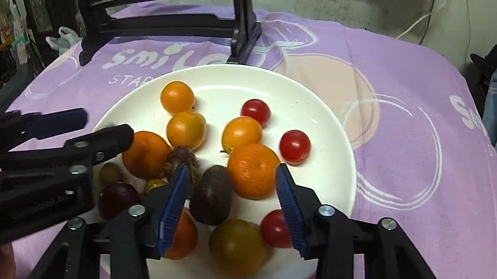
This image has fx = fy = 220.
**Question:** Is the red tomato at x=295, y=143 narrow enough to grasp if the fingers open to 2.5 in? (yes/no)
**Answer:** yes

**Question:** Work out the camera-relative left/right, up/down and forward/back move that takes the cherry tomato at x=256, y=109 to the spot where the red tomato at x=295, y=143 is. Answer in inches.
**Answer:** right by 1.2 in, then down by 1.2 in, then back by 1.2 in

